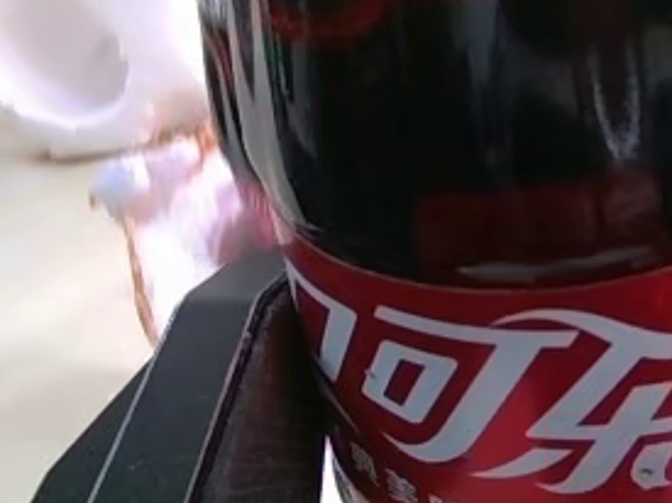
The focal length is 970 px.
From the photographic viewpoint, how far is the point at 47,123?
1.376ft

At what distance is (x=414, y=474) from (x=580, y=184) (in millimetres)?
26

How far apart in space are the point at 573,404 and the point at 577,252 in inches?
0.41

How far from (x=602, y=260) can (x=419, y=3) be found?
0.063ft

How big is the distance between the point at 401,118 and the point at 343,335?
0.059 feet

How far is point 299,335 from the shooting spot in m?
0.083

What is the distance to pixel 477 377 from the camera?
0.209 ft

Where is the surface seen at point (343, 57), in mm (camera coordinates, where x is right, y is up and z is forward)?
(1, 13, 63)

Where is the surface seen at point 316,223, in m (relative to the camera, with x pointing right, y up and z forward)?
(-0.001, 0.002, 0.068)

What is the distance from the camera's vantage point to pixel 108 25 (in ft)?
1.286

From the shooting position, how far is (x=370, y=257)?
0.214ft

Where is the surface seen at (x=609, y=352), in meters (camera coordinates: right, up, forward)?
(0.017, -0.006, 0.059)

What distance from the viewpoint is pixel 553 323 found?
0.059 metres

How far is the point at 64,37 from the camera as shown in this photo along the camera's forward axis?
0.398 metres

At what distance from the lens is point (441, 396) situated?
6.6 centimetres

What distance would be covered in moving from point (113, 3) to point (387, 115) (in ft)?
1.139

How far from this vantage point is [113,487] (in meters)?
0.064
